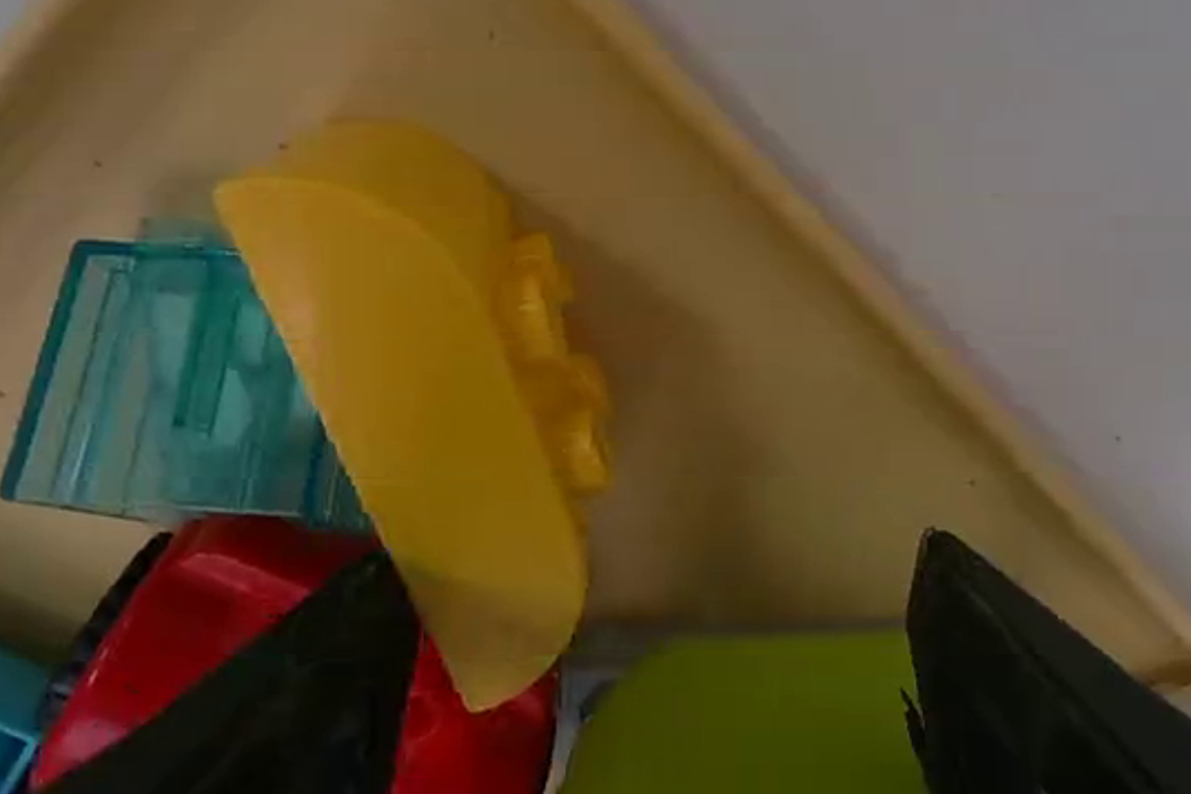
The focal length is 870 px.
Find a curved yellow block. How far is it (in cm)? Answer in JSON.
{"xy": [404, 375], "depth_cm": 8.6}
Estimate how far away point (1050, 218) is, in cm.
12.0
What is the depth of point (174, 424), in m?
0.098
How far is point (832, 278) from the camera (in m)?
0.116
